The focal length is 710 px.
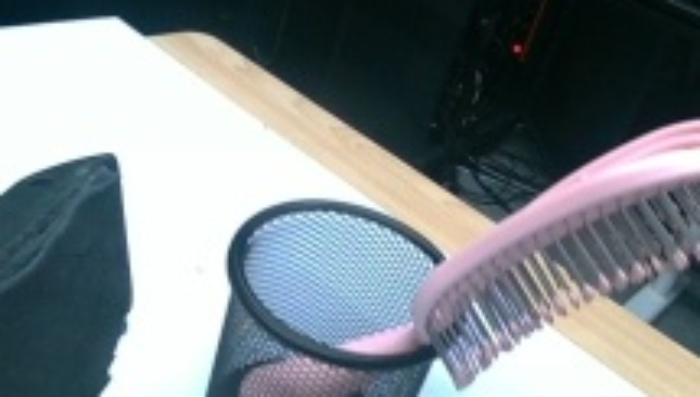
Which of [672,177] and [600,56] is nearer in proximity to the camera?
[672,177]

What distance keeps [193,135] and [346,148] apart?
134 millimetres

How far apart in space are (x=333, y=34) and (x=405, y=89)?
216mm

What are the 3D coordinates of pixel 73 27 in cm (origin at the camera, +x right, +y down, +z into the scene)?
(-22.9, -14.3, 58.3)

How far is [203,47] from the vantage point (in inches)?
26.32

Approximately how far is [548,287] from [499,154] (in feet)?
6.522

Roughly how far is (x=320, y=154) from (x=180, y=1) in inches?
41.20

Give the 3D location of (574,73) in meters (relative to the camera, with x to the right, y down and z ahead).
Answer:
(0.628, -0.351, 1.930)

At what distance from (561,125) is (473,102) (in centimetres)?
26.5

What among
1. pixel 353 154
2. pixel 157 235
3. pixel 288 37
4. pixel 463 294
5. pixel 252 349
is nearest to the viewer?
pixel 463 294

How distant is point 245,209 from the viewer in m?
0.445

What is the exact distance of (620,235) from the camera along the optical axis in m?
0.177

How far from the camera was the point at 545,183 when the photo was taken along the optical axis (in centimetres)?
203.2

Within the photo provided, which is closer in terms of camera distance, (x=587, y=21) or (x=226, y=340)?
(x=226, y=340)

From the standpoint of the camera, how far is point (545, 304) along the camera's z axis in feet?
0.635

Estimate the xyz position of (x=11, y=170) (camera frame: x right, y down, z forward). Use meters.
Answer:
(-0.196, -0.017, 0.415)

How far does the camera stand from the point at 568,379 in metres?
0.397

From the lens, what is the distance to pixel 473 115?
6.420 feet

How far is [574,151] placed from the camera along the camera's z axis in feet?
6.225

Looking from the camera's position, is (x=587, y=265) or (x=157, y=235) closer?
(x=587, y=265)

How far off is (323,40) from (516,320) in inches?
59.30

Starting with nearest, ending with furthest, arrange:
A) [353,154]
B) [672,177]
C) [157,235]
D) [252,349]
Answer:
[672,177] < [252,349] < [157,235] < [353,154]

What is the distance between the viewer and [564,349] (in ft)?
1.372
